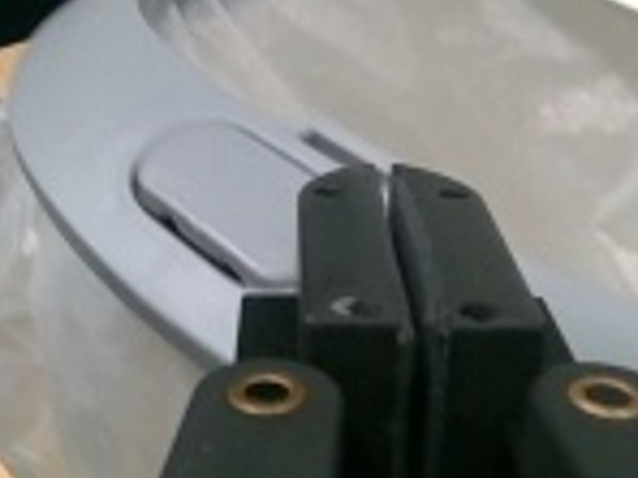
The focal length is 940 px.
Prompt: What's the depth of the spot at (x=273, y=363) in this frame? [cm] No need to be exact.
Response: 8 centimetres.

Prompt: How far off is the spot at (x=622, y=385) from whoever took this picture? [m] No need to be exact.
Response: 0.07 metres.

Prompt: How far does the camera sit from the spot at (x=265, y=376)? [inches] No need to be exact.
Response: 3 inches.

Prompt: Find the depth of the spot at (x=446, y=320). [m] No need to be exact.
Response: 0.08 metres.

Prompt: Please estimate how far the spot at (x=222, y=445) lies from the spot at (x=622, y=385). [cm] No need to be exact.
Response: 3 centimetres.

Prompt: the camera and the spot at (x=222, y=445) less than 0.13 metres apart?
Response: Yes.

